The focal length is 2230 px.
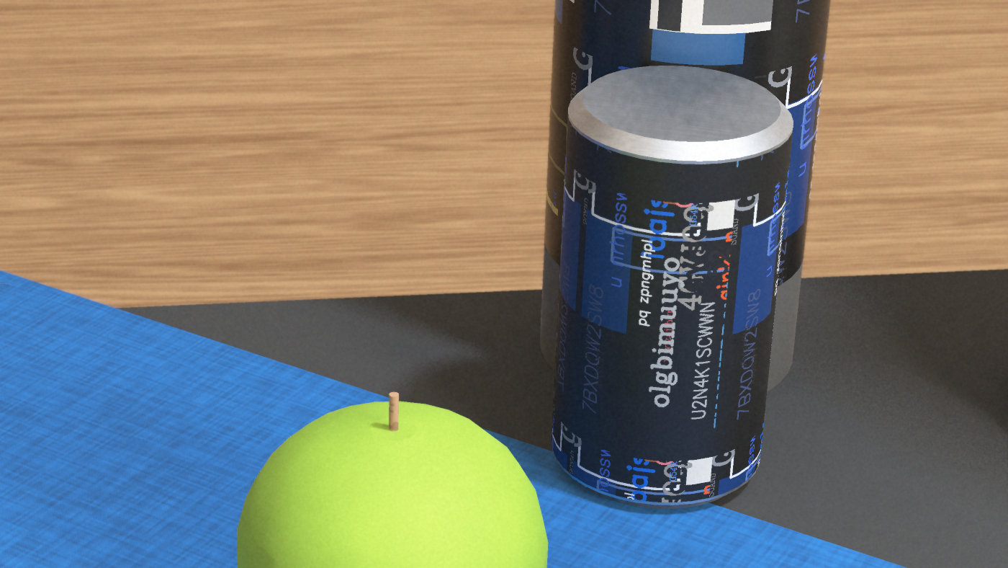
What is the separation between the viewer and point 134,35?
306.4 cm

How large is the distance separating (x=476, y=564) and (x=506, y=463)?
3.3 cm

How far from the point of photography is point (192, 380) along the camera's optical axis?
0.74 meters

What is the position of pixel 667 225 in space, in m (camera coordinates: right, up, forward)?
(0.046, 0.017, 0.633)

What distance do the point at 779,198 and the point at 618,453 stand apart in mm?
92

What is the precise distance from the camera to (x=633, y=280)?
0.64 m

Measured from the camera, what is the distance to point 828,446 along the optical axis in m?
0.72

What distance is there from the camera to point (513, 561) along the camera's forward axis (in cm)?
56.2

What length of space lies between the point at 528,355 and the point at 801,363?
0.310 feet

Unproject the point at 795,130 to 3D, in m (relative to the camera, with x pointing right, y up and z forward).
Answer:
(0.093, 0.049, 0.707)

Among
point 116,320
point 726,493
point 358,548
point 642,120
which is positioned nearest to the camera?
point 358,548

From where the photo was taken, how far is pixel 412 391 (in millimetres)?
742

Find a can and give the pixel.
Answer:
[668, 282]

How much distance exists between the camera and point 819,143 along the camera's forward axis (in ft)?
9.22

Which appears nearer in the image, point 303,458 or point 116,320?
point 303,458

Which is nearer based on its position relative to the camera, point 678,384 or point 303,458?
point 303,458

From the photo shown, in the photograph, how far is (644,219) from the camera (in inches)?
24.94

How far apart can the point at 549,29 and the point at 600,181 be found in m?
2.52
